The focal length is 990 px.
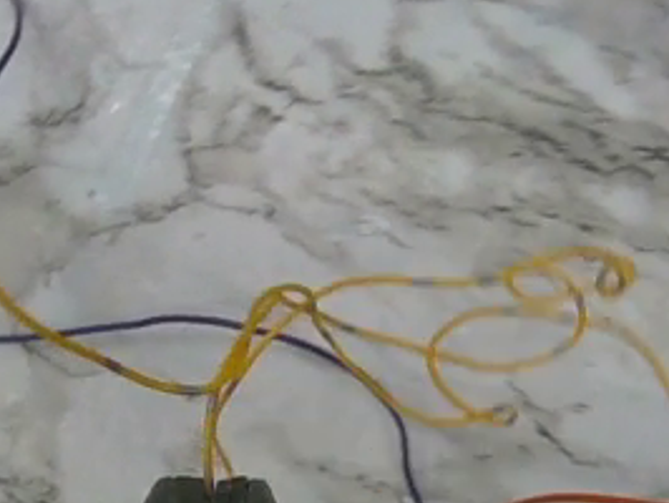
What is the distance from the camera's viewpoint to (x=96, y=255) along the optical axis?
250 mm

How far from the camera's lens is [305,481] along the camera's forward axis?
0.242 meters

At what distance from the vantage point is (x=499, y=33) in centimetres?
24.5

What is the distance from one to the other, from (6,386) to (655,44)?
0.590ft

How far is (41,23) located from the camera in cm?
25.4

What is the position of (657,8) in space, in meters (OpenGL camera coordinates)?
(0.074, 0.055, -0.243)

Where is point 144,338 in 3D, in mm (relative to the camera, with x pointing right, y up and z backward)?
(-48, -22, -248)

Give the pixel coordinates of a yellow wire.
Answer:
(277, 303)

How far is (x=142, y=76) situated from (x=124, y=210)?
1.32 inches

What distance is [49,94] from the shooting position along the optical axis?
253mm

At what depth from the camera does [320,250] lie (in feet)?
0.806

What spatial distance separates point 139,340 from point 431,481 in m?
0.081

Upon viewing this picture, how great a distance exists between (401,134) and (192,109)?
0.052 metres

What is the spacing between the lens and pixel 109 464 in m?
0.247

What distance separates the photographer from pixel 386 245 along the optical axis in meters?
0.245
